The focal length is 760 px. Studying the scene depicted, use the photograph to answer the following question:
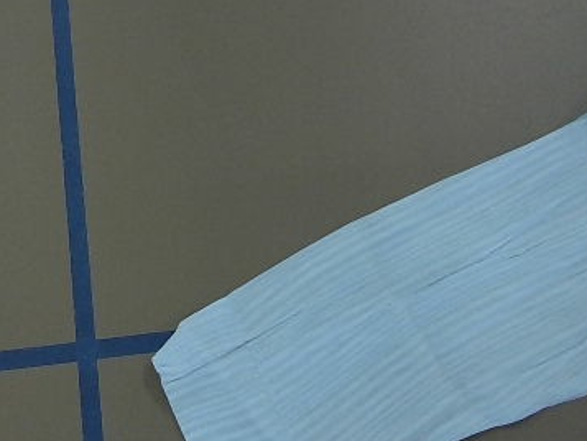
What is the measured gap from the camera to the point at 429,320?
0.413 metres

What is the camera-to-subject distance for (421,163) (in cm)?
43.6

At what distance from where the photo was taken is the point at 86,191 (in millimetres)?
407

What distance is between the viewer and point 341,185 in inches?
16.83

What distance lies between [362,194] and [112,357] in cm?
16.1

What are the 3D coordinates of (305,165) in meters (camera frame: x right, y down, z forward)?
(0.006, -0.031, 0.427)

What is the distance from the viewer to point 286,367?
1.302 ft

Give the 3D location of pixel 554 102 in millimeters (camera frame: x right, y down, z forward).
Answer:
(148, -68, 455)

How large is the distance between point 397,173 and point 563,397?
0.143 m

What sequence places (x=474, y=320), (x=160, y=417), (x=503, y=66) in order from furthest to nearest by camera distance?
(x=503, y=66)
(x=474, y=320)
(x=160, y=417)

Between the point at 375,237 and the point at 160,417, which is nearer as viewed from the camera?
the point at 160,417

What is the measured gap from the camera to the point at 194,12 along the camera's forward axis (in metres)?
0.440

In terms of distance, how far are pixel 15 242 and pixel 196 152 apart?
109mm

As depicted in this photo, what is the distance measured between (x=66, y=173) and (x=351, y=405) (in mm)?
194

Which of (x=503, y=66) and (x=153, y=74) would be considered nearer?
(x=153, y=74)

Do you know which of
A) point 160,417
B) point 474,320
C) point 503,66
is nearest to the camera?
point 160,417

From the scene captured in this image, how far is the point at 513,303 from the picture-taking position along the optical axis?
42.2 cm

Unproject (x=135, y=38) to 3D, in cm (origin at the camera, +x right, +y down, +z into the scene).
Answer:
(-9.1, -10.5, 43.1)

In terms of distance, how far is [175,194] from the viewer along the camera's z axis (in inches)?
16.28

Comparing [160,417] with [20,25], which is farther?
[20,25]

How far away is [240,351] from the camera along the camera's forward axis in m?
0.395

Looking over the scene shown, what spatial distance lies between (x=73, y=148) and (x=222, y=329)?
0.423 ft

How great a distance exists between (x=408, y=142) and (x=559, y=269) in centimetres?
10.5
